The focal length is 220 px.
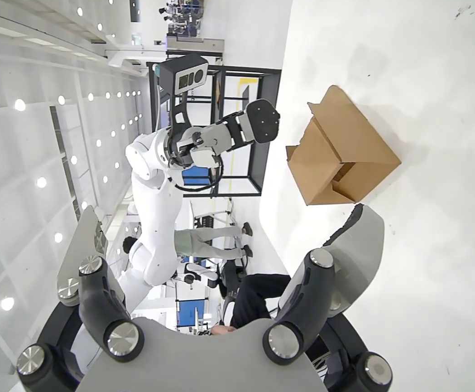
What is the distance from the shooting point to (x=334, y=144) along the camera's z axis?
0.24 metres

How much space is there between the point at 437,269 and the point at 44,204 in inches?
205.35

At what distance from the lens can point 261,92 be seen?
1.36m

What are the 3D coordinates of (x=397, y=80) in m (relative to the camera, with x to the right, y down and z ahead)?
(0.182, -0.131, 0.244)

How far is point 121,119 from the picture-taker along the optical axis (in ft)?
18.31

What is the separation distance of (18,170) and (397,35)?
15.710 feet

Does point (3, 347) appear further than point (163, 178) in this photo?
Yes

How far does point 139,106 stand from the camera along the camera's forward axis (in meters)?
5.83

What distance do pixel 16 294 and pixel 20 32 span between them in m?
4.17

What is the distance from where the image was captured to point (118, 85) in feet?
17.66

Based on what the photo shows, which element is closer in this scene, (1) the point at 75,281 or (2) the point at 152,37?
(1) the point at 75,281

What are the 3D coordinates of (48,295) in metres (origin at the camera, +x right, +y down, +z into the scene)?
(-3.772, 2.024, 3.875)

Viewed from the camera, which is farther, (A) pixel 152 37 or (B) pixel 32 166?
(A) pixel 152 37

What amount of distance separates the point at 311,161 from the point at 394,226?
122 mm

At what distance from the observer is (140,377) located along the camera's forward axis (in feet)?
0.16

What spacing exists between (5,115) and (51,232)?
7.547ft

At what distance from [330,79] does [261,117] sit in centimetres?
16.5

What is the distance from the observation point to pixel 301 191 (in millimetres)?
302

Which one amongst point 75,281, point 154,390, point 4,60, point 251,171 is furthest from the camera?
point 4,60

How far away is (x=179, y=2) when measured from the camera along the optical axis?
3.93 meters

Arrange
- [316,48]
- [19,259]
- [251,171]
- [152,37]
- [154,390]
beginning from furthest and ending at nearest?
[152,37] → [19,259] → [251,171] → [316,48] → [154,390]

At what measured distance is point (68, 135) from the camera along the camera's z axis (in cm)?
406.6

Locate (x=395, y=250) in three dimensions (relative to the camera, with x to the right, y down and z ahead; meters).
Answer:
(0.183, 0.063, 0.261)
